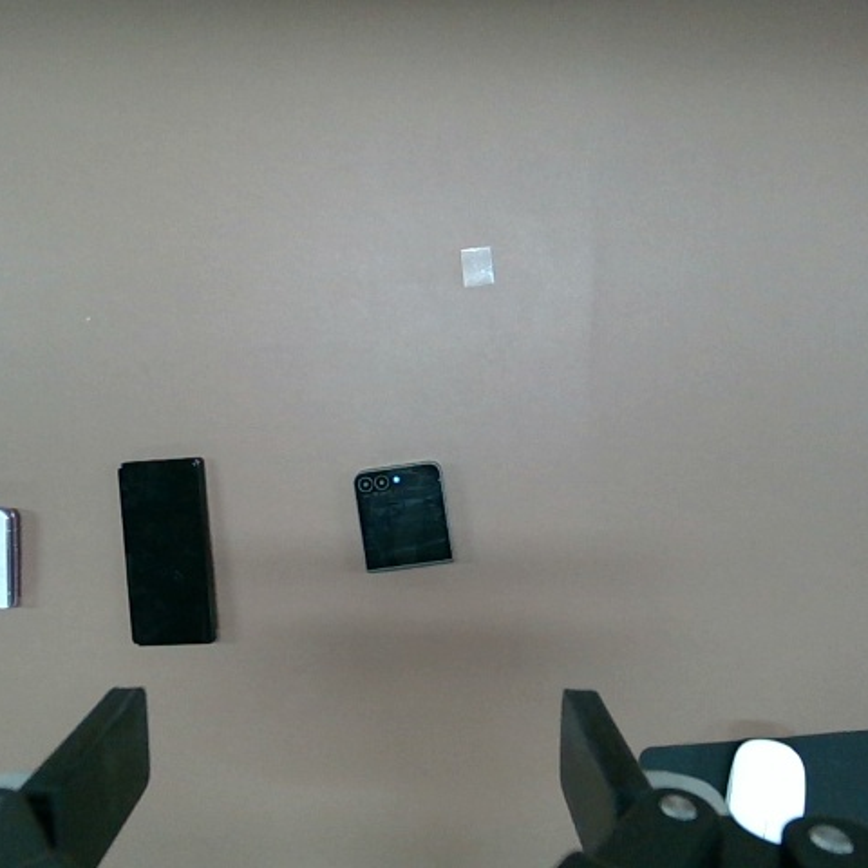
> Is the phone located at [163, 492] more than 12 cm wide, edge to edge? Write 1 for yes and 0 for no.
0
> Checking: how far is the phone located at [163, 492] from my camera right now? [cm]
58.4 cm
